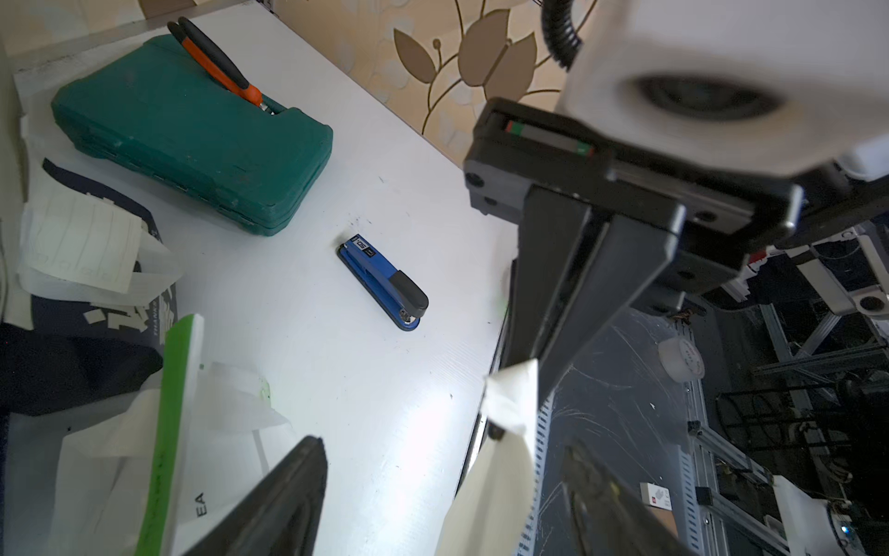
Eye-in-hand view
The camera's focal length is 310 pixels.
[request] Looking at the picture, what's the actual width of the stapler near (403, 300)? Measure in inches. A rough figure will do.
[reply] My estimate is 2 inches.
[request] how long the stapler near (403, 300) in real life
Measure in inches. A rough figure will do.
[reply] I'd put the stapler near (403, 300) at 6 inches.
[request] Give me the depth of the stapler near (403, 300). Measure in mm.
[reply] Its depth is about 435 millimeters.
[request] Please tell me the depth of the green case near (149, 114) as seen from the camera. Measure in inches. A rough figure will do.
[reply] 14 inches.
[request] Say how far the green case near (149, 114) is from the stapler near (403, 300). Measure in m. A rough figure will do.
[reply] They're about 0.36 meters apart.
